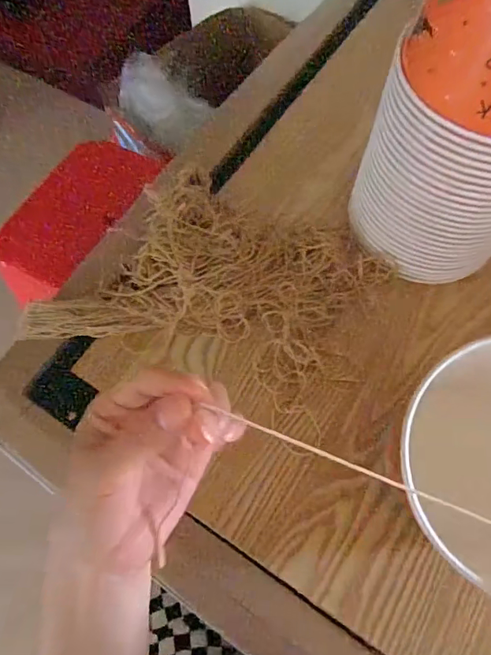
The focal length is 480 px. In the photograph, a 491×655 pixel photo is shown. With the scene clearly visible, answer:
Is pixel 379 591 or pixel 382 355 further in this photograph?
pixel 382 355

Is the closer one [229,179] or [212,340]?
[212,340]

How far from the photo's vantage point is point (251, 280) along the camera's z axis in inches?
18.84

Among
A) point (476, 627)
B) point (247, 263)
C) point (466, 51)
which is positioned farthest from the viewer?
point (247, 263)

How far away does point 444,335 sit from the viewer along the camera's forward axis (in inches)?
18.74

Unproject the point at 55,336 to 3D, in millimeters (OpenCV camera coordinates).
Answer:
(-186, 9, 469)

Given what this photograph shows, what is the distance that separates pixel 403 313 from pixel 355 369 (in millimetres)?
79

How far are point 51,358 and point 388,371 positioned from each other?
12.86 inches

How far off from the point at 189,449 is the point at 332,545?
216 millimetres

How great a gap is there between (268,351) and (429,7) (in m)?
0.30

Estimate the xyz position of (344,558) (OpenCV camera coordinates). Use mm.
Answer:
(83, 194, 405)

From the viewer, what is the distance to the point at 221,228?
502mm

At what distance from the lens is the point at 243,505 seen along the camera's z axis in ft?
1.38

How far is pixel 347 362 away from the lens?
18.18 inches

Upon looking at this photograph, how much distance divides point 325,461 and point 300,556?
81 mm

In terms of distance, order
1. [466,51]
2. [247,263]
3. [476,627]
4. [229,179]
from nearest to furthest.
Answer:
[466,51] < [476,627] < [247,263] < [229,179]

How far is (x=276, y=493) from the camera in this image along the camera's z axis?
42.2cm

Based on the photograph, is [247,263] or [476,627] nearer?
[476,627]

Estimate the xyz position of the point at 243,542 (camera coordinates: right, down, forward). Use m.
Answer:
(-0.002, 0.181, 0.406)

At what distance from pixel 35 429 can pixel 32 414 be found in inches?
0.55

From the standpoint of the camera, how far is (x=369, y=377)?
1.499ft

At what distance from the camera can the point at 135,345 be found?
46.8 cm

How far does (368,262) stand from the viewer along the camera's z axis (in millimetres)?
497
